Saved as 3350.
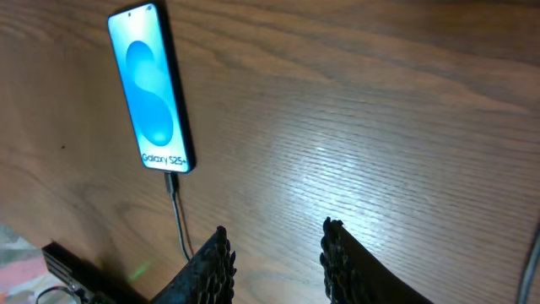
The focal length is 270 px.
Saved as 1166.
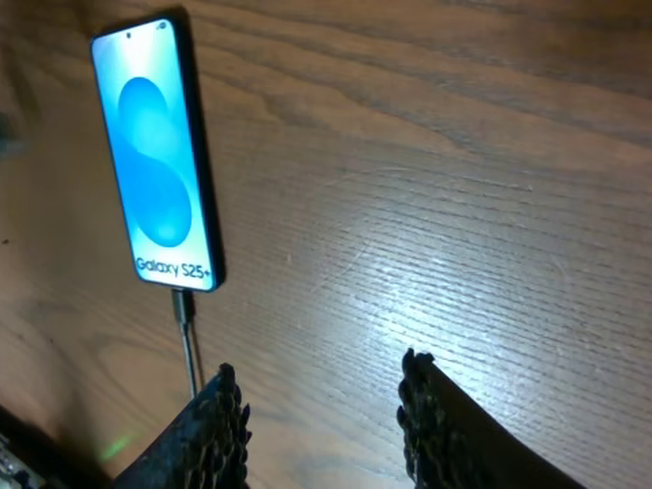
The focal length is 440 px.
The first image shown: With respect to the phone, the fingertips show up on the right side of the frame.
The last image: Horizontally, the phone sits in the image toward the left.
